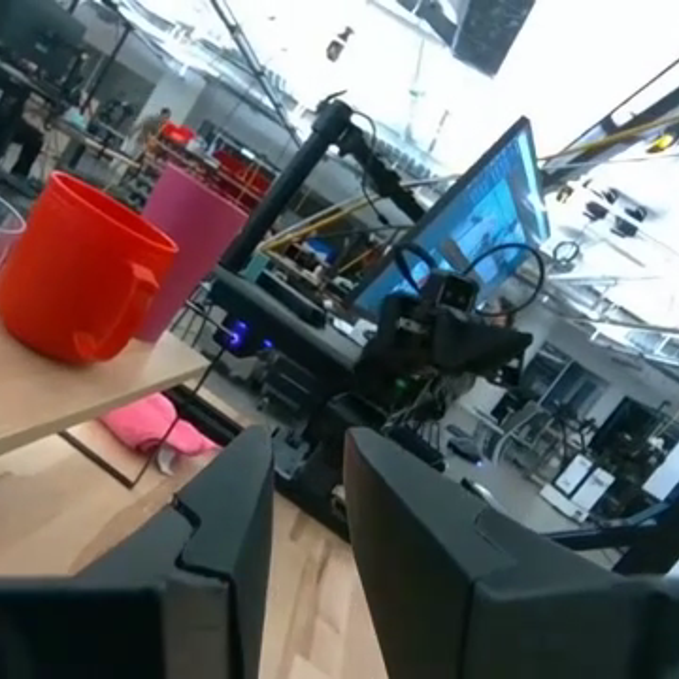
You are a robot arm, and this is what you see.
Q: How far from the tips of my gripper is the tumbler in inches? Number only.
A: 15.9
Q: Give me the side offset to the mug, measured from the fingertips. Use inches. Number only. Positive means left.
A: 4.1
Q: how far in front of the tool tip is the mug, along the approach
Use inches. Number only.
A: 9.7
